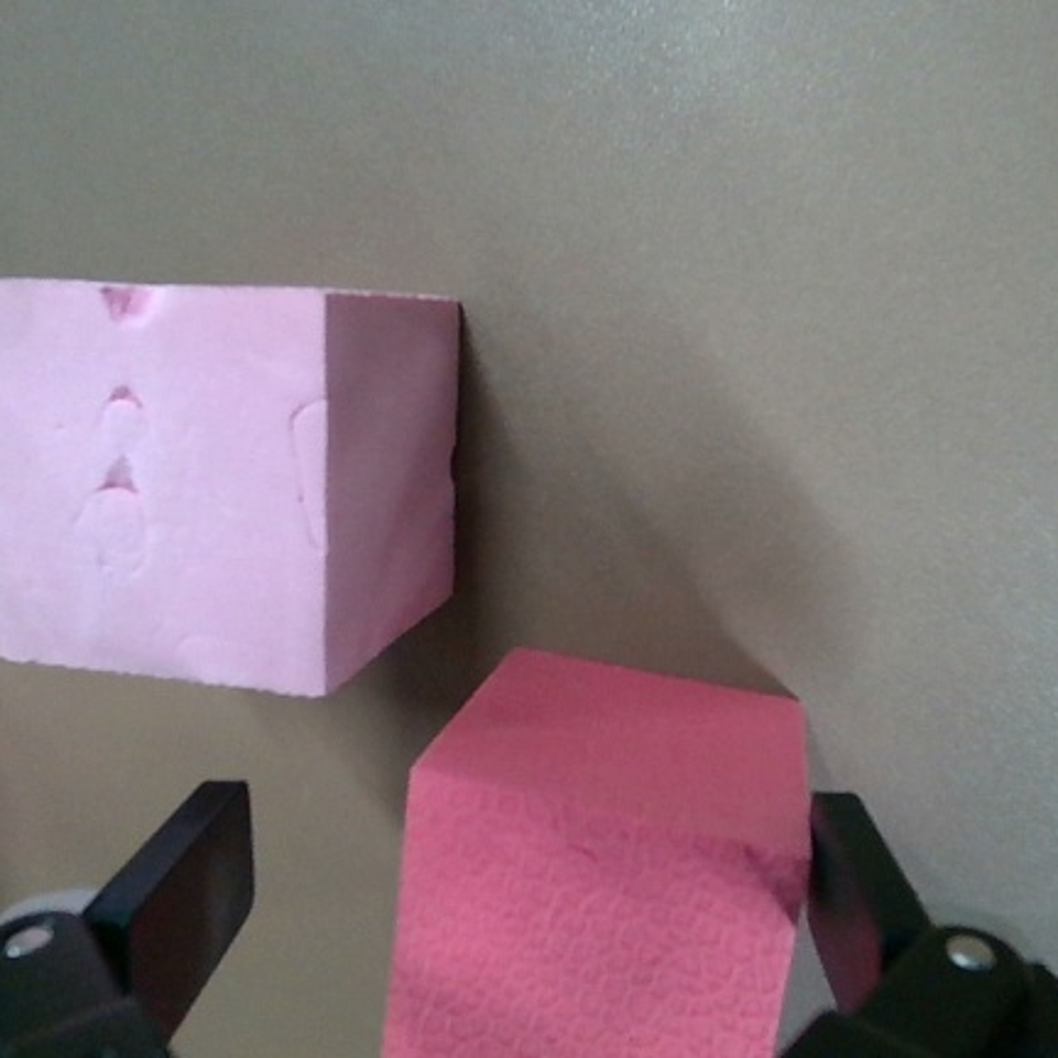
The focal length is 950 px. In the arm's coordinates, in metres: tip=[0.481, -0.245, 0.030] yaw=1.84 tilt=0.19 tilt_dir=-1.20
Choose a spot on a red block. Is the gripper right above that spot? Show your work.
Red block: pixel (608, 887)
Going straight down, the gripper lands at: (531, 839)
Offset right in the image ≈ 0.018 m
Offset up in the image ≈ 0.005 m (measured parallel to the ground, though from here the point appears below the landing spot)
Image right, in the arm's axes = (cos(yaw), sin(yaw)) = (cos(1.84), sin(1.84)) = (-0.266, 0.964)
Image up, in the arm's axes = (-sin(yaw), cos(yaw)) = (-0.964, -0.266)
Move = offset right × image right + offset up × image up = 0.018 × (-0.266, 0.964) + 0.005 × (-0.964, -0.266) = (-0.010, 0.016) m
Target = tip + move = (0.481, -0.245) + (-0.010, 0.016) = (0.471, -0.229) m
Distance to move = √((-0.010)² + 0.016²) = 0.019 m
Lined up (within 0.02 m)? 0.019 < 0.02, so yes
